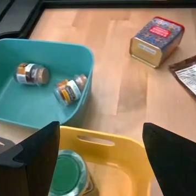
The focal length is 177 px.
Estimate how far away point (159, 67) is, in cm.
34.3
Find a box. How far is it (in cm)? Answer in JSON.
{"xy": [156, 40], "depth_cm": 31.5}
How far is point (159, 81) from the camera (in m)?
0.33
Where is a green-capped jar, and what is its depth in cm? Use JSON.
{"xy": [66, 171], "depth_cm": 16.3}
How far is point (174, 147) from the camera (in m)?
0.07
